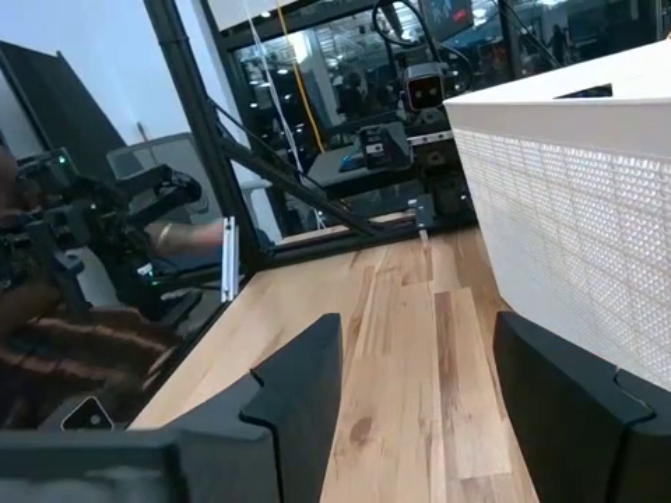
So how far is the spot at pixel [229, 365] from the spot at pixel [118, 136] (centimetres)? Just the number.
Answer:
328.0
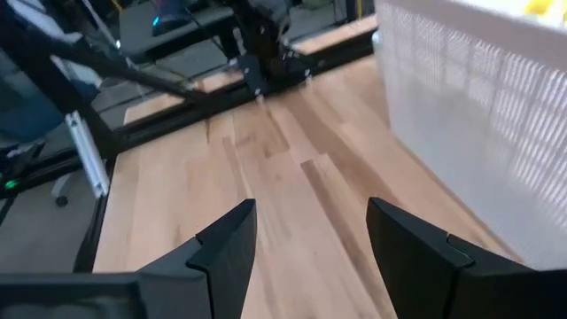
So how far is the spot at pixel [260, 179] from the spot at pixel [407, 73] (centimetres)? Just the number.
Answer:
24.1
